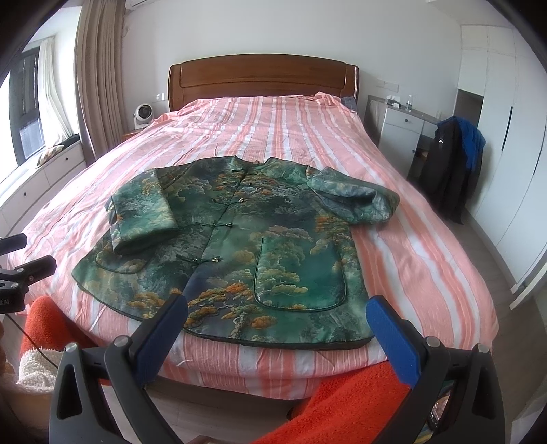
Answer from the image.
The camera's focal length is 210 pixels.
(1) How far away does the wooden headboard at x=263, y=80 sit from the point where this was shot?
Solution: ~150 cm
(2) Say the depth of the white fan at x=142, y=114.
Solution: ~158 cm
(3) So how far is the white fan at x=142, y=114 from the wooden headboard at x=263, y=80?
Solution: ~130 cm
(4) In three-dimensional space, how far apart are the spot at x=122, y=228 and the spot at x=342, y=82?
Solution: ~203 cm
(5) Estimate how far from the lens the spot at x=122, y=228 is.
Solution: ~34 cm
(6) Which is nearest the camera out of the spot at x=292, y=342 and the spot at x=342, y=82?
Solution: the spot at x=292, y=342
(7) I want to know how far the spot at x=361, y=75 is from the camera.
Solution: ~149 cm
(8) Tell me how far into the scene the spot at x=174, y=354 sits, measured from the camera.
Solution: ~25 cm
